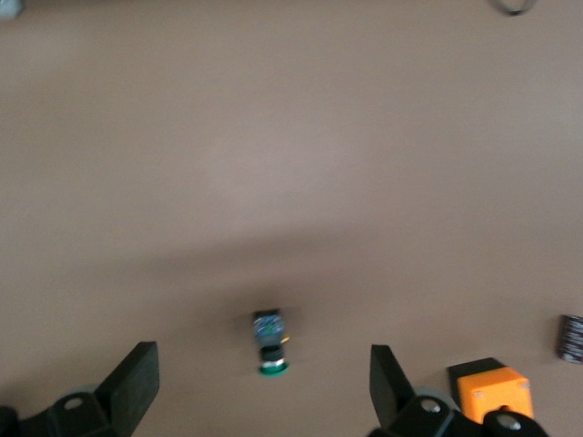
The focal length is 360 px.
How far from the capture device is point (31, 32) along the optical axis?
0.436 meters

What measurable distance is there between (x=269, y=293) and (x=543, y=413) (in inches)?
17.32

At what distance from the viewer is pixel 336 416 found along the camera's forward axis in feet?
1.625

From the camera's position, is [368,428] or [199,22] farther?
[368,428]

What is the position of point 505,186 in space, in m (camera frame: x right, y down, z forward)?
(0.295, -0.044, 0.496)

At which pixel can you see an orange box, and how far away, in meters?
(495, 388), 0.444 meters

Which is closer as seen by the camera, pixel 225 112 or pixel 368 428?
pixel 225 112

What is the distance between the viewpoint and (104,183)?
453 millimetres

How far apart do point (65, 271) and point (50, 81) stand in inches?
9.28

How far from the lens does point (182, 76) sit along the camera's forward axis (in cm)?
45.3

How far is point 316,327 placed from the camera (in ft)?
1.593

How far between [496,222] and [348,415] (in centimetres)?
33.7

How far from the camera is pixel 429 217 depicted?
490 mm

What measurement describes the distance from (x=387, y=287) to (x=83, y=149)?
1.416 feet

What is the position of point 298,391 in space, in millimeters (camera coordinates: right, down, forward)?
(9, 236, 489)

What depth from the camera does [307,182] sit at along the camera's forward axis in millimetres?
473

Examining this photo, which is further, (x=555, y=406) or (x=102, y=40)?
(x=555, y=406)

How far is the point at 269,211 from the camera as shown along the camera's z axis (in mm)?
471
